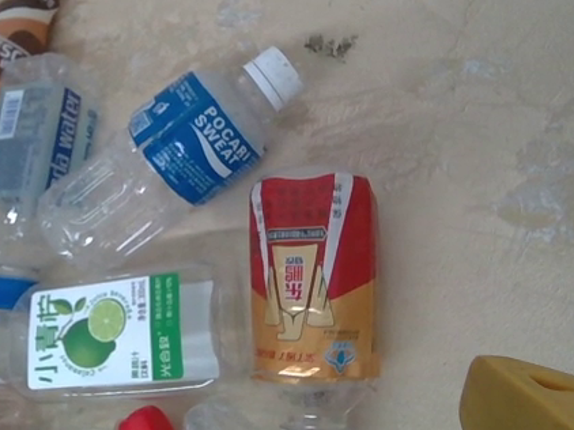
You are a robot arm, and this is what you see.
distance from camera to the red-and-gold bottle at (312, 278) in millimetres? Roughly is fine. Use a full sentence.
From the viewpoint of this photo, the red-and-gold bottle at (312, 278) is 228 mm away.
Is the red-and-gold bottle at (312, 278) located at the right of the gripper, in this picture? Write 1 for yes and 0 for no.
1
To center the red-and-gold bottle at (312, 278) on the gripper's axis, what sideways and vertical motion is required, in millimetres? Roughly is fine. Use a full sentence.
The sideways and vertical offset from the gripper's axis to the red-and-gold bottle at (312, 278) is 39 mm right and 65 mm down.
